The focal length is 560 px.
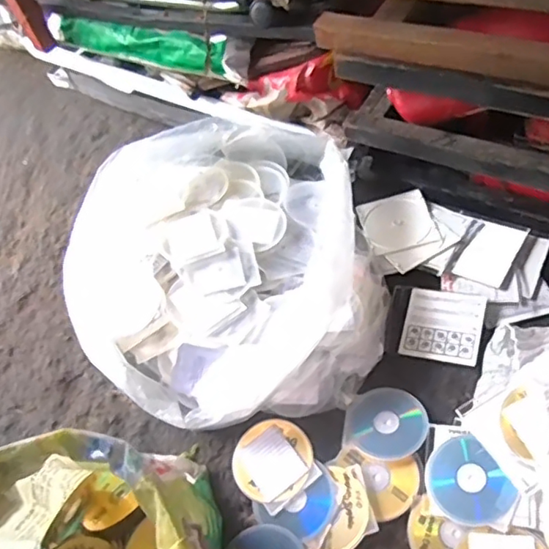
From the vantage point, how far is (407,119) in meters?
0.935

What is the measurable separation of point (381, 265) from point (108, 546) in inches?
23.85

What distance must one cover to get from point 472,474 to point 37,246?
90.8cm

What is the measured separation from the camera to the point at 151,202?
1036mm

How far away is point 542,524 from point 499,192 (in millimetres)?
558

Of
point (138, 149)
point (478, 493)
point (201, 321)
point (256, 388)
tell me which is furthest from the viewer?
point (138, 149)

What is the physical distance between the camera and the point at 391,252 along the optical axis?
3.245ft

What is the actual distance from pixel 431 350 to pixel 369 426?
0.160 m

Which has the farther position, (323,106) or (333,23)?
(323,106)

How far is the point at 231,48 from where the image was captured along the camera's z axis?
1063 mm

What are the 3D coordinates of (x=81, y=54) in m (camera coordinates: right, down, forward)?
(-0.419, -0.478, 1.272)

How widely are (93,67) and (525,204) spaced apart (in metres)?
0.955

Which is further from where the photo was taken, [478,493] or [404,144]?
[404,144]

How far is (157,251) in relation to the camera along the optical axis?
97.9cm

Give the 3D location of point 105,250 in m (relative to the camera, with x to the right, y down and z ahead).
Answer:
(-0.285, -0.040, 0.968)

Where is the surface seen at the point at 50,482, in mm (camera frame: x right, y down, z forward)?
(-289, 270, 732)

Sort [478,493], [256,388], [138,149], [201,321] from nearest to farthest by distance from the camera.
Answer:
[478,493] < [256,388] < [201,321] < [138,149]

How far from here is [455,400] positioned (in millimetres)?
849

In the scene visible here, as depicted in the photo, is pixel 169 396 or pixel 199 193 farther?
pixel 199 193

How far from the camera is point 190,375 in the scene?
0.872 metres

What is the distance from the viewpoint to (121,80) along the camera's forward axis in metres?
1.275

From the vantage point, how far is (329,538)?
2.463 ft

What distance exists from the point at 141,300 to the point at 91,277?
0.285ft
